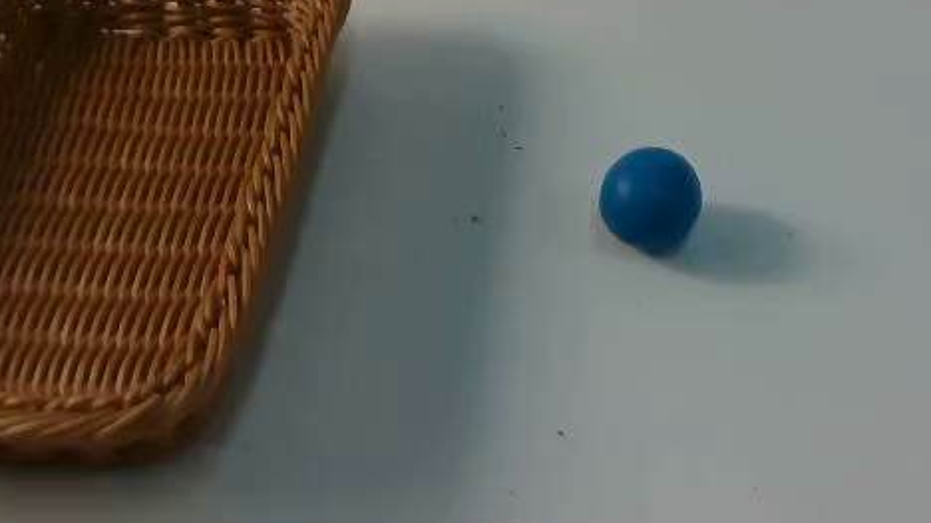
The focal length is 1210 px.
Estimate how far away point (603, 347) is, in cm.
48.9
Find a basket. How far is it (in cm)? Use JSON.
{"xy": [112, 166], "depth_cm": 54.5}
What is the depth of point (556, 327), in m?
0.50
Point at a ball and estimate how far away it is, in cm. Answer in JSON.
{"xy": [653, 197], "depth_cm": 49.7}
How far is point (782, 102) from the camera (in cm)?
58.8
